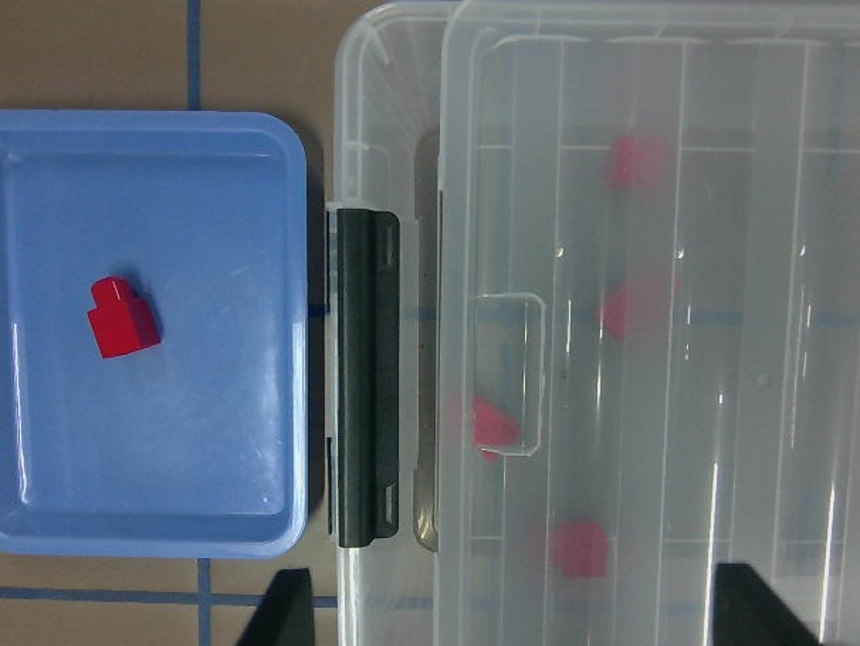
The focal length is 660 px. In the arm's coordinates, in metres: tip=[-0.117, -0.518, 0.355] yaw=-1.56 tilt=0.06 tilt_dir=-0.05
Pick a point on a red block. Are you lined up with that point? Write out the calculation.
Red block: pixel (124, 327)
Going straight down, the gripper lands at: (476, 390)
Error right in the image ≈ -0.260 m
Error up in the image ≈ 0.056 m
Image right, in the arm's axes = (cos(yaw), sin(yaw)) = (cos(-1.56), sin(-1.56)) = (0.011, -1.000)
Image up, in the arm's axes = (-sin(yaw), cos(yaw)) = (1.000, 0.011)
Move = error right × image right + error up × image up = -0.260 × (0.011, -1.000) + 0.056 × (1.000, 0.011) = (0.053, 0.261) m
Goal = tip + move = (-0.117, -0.518) + (0.053, 0.261) = (-0.064, -0.257) m
Length of the move = √(0.053² + 0.261²) = 0.266 m
Lined up (within 0.02 m)? 0.266 ≥ 0.02, so no
